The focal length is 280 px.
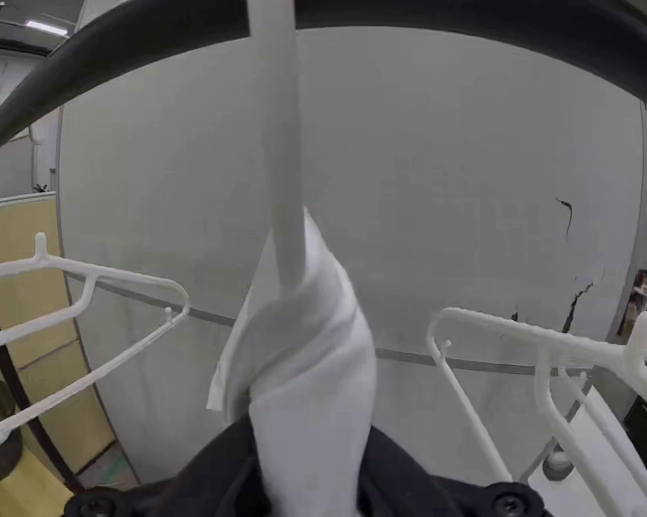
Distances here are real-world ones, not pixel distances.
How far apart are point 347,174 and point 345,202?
36 millimetres

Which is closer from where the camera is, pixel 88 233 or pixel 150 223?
pixel 150 223

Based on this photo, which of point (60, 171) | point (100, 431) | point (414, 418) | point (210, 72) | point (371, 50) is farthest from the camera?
point (100, 431)

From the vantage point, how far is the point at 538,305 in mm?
320

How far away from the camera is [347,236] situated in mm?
361

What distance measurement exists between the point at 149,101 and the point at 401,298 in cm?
51.4

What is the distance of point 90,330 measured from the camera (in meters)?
0.564

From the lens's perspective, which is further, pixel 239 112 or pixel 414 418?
pixel 414 418

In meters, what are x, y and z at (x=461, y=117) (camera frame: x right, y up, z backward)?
(0.170, 0.171, -0.295)

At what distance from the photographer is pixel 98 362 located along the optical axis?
59.0 cm

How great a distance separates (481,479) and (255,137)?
2.409ft

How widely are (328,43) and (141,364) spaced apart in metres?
0.705

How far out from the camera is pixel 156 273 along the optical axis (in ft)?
1.475

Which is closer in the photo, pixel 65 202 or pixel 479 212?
pixel 479 212

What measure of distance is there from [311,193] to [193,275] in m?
0.235

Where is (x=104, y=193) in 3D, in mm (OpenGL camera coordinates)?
(-434, 134, -447)

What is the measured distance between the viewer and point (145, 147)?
40.0cm

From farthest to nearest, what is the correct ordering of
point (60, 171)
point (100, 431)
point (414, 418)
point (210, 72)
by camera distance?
point (100, 431), point (60, 171), point (414, 418), point (210, 72)

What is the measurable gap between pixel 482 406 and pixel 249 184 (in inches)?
19.32

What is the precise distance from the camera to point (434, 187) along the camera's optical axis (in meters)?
0.323

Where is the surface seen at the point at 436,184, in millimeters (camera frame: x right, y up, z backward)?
(138, 89, -322)

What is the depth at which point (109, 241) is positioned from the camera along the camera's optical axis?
0.469 m

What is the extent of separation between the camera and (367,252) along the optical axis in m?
0.359
